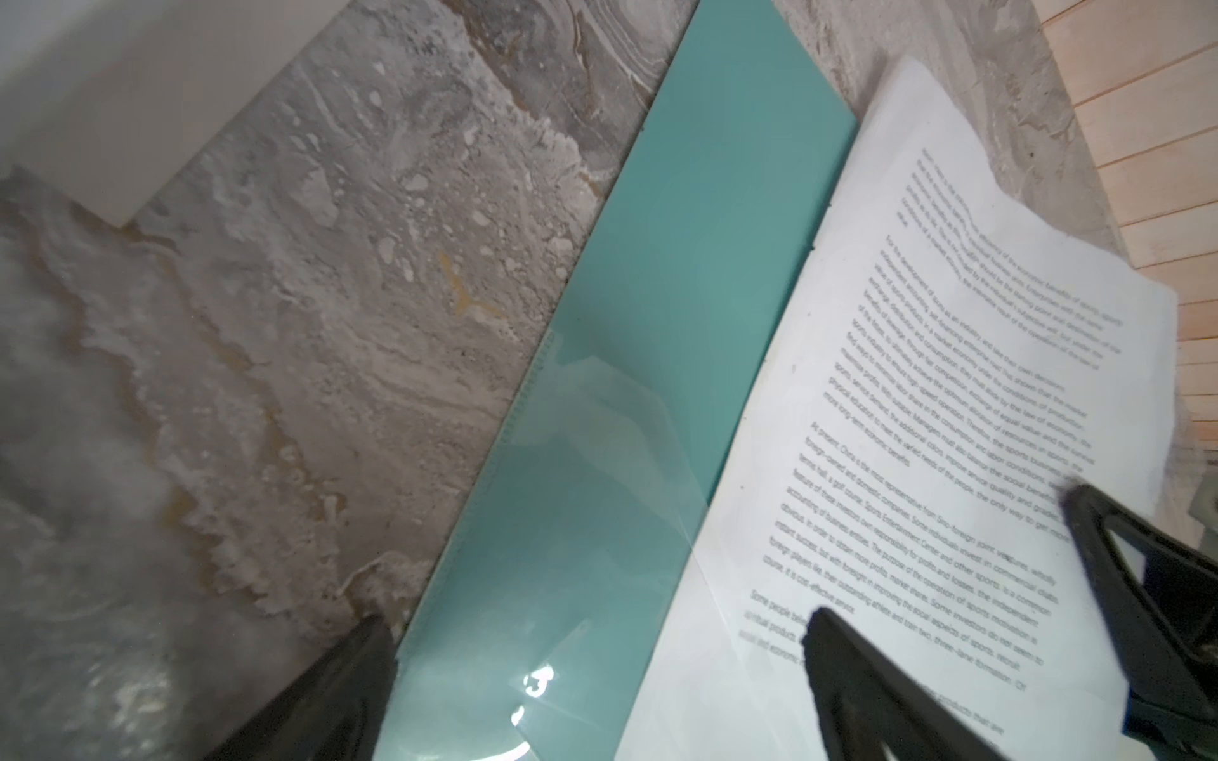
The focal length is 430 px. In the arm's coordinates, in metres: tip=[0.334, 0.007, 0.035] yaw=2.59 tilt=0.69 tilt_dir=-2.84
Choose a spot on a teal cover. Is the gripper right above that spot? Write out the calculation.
Teal cover: pixel (535, 627)
Going straight down, the gripper lands at: (548, 591)
Error right in the picture ≈ -0.003 m
Error up in the picture ≈ -0.008 m
Picture right, in the arm's axes = (cos(yaw), sin(yaw)) = (cos(2.59), sin(2.59)) = (-0.852, 0.524)
Picture up, in the arm's axes = (-sin(yaw), cos(yaw)) = (-0.524, -0.852)
Move = error right × picture right + error up × picture up = -0.003 × (-0.852, 0.524) + (-0.008) × (-0.524, -0.852) = (0.007, 0.005) m
Goal = tip + move = (0.334, 0.007) + (0.007, 0.005) = (0.341, 0.012) m
Length of the move = √(0.007² + 0.005²) = 0.009 m
Lined up (within 0.02 m)? 0.009 < 0.02, so yes
